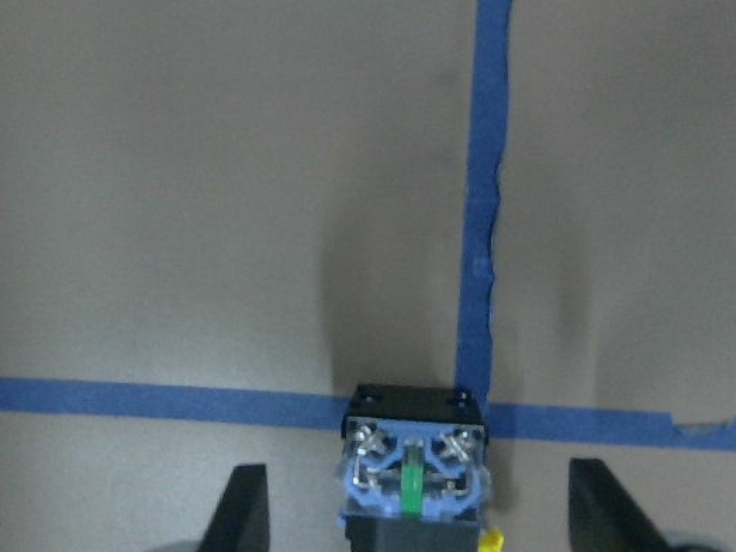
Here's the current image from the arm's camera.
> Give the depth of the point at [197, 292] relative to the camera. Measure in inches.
~7.1 in
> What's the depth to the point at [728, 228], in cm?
~17.0 cm
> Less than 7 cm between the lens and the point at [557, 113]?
No
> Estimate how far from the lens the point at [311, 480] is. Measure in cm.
~18.7 cm
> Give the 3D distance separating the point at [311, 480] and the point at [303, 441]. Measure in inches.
~0.5 in
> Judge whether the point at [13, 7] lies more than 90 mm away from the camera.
Yes
